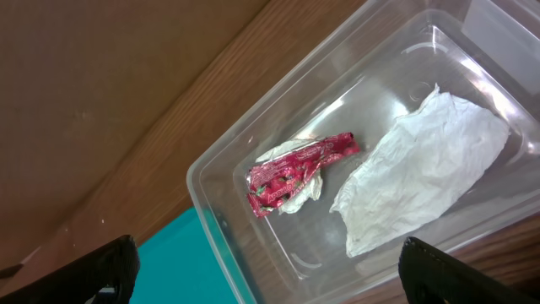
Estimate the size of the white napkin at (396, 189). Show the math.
Actual span ≈ 18.0 cm
Opposite edges: (346, 240), (480, 106)
Span in pixels = √((480 - 346)² + (240 - 106)²) = 190 px
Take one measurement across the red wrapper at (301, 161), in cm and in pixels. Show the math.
Actual span ≈ 13.1 cm
Opposite edges: (248, 198), (344, 132)
Span in pixels = √((344 - 248)² + (198 - 132)²) = 116 px
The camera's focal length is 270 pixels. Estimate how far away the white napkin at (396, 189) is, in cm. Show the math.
Depth = focal length · actual span / span in pixels = 270 · 18.0 / 190 = 25.6 cm
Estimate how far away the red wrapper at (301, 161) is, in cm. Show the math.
Depth = focal length · actual span / span in pixels = 270 · 13.1 / 116 = 30.5 cm
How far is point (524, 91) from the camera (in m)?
0.238
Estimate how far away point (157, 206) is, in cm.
50.4
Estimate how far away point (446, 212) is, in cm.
26.2
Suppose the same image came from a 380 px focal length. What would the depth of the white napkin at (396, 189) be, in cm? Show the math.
Depth = focal length · actual span / span in pixels = 380 · 18.0 / 190 = 36.0 cm
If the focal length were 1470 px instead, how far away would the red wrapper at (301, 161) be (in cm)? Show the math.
Depth = focal length · actual span / span in pixels = 1470 · 13.1 / 116 = 166.0 cm
